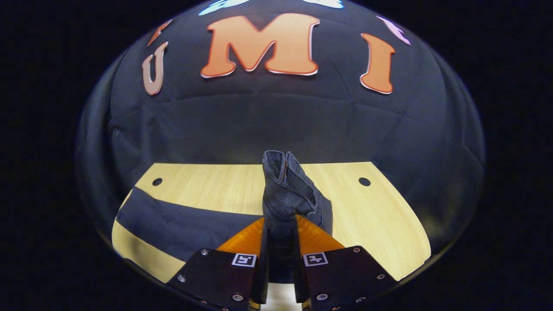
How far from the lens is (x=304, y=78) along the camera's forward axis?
0.328 m

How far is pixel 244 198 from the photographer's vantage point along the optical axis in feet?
1.174

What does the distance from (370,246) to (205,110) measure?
63.9 cm

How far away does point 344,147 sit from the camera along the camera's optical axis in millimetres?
497

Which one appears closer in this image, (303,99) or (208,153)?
(303,99)

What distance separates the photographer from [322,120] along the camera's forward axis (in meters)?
0.421

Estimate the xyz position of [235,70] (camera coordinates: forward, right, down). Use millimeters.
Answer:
(306, -119, -291)

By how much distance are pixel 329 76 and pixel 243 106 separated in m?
0.283

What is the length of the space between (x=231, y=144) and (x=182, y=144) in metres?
0.228

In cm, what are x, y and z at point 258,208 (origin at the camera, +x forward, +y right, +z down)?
(32.6, -4.7, 14.2)

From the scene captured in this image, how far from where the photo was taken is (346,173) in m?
0.453

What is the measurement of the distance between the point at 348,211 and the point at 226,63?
0.581 m

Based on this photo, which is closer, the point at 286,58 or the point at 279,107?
the point at 286,58

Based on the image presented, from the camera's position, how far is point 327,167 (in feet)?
1.600

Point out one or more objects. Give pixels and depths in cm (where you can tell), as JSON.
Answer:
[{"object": "light wooden table", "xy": [380, 220], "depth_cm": 26.0}, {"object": "jeans", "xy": [285, 190]}]

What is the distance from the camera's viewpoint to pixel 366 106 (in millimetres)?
375

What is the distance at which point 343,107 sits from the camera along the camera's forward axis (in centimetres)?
38.6

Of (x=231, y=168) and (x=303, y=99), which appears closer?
(x=303, y=99)
